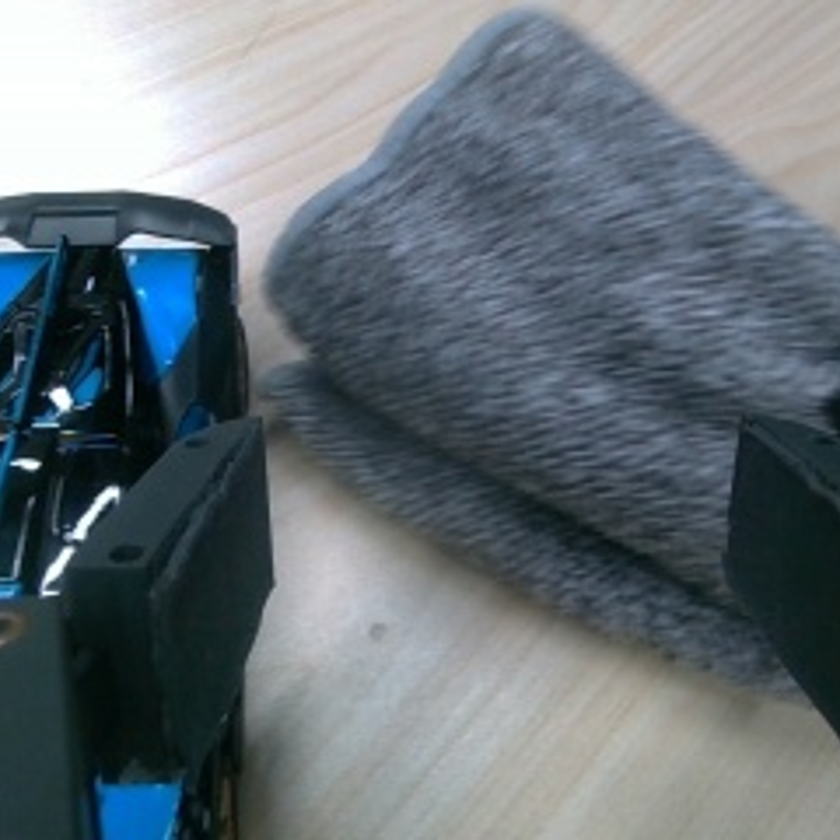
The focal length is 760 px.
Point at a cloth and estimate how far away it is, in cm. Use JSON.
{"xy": [596, 351], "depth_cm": 13.6}
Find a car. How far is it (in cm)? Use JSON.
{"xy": [15, 404], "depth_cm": 13.1}
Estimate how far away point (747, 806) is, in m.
0.134
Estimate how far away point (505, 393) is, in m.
0.136
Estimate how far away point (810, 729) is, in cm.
14.3
